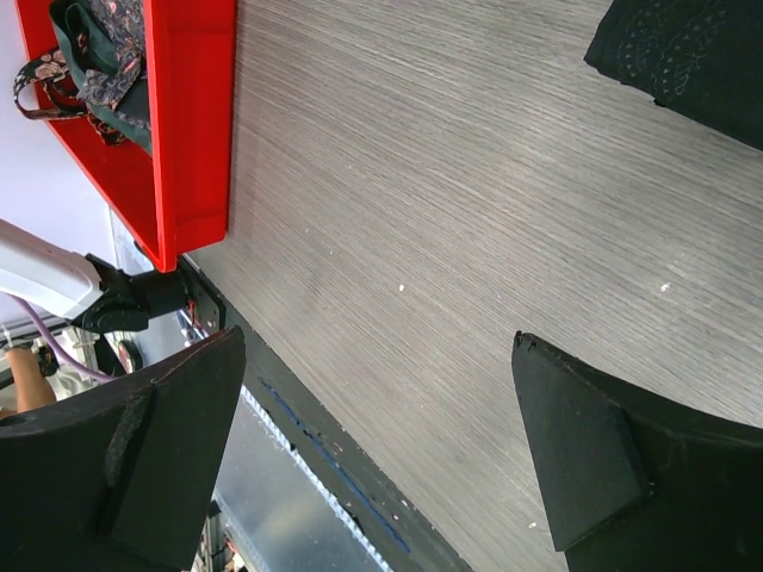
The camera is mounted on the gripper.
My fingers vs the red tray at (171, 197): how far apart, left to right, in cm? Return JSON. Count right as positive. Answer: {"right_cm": -19.3}
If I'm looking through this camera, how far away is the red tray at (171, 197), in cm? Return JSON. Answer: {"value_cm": 42.6}
